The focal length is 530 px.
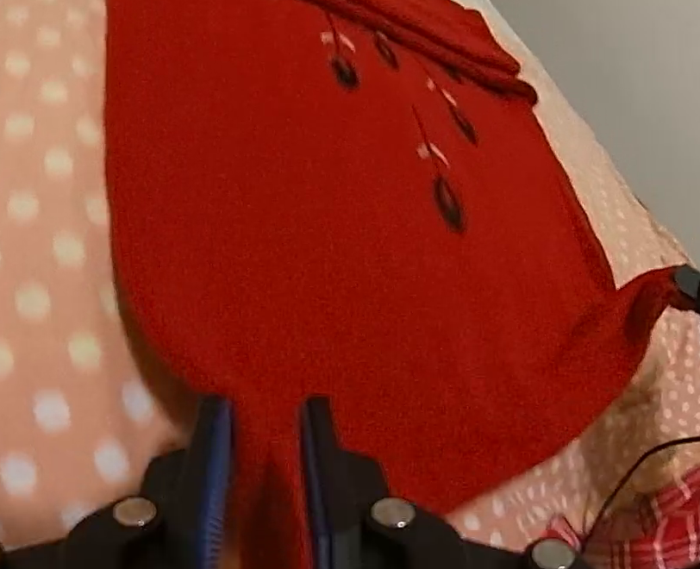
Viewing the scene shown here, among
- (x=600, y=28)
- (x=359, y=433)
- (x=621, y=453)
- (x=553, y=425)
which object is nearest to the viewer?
(x=359, y=433)

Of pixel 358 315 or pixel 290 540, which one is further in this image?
pixel 358 315

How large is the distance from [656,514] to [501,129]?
363mm

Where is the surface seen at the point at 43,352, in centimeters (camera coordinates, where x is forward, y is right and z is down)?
(12.2, -8.0, 1.8)

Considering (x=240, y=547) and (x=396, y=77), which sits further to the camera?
(x=396, y=77)

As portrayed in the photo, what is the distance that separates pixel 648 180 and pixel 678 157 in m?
0.125

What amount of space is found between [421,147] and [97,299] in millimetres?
192

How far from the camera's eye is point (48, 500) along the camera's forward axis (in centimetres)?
10.9

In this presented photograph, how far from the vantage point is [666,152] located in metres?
1.340

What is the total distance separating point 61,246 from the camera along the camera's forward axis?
0.137 m

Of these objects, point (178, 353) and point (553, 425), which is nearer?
point (178, 353)

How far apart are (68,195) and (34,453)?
7.9cm

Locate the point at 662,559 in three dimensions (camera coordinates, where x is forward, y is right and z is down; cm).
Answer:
(38.1, 30.0, 24.7)

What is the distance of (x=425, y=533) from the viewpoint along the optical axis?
0.078 meters

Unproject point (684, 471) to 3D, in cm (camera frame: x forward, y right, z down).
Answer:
(41.2, 32.8, 17.3)

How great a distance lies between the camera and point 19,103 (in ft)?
0.473

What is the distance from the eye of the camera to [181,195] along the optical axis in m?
0.166

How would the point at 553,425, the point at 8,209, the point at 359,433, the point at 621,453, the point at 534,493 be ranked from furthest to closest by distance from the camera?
the point at 621,453
the point at 534,493
the point at 553,425
the point at 359,433
the point at 8,209

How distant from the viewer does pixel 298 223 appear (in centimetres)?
19.1

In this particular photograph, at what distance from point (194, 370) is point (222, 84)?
0.124m

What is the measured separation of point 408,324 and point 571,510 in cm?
21.6

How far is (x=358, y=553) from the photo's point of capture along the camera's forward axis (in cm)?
7.5

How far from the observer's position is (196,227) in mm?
163
